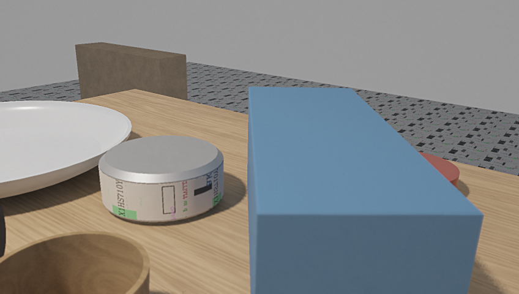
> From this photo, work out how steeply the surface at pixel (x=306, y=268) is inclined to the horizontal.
about 90 degrees
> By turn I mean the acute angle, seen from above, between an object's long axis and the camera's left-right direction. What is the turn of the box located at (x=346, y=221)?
about 88 degrees
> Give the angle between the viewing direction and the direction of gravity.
about 70 degrees
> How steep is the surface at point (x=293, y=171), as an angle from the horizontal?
about 0 degrees
